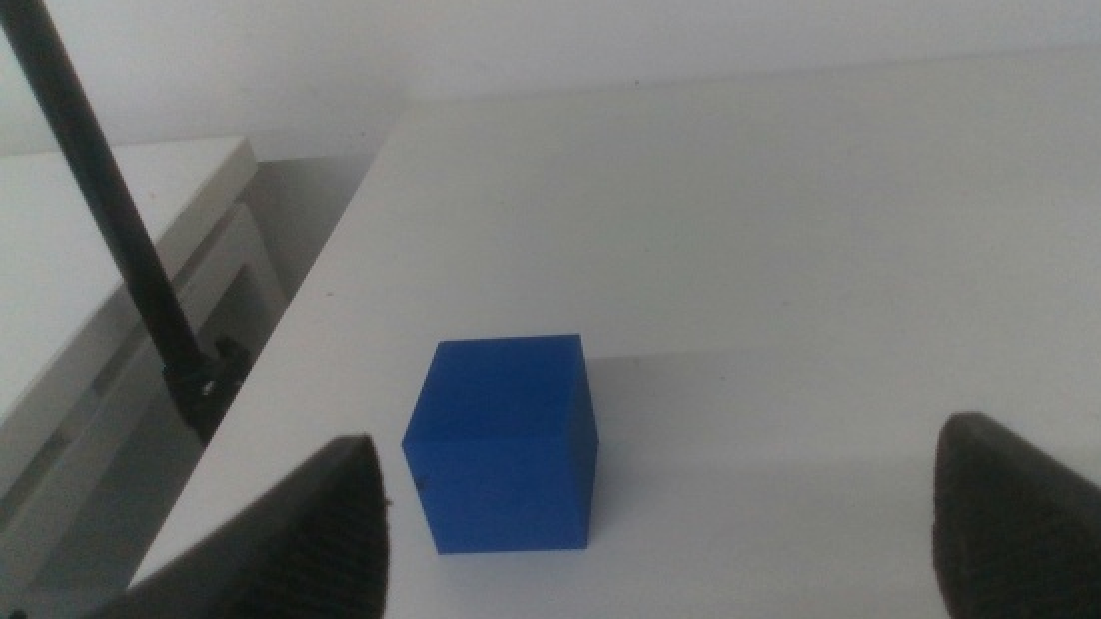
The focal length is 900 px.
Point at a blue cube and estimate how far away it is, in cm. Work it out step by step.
Pixel: (500, 438)
Edge pixels: (495, 341), (504, 550)
Size in pixels = sqrt((504 - 495)^2 + (550 - 341)^2) = 209 px
True size: about 6.4 cm
Distance = focal length * true size / size in pixels = 900 * 6.4 / 209 = 27.6 cm
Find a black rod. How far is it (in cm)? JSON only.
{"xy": [24, 12], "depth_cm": 36.0}
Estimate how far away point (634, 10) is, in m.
0.578
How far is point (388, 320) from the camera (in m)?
0.399
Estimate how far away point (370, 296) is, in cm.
41.6
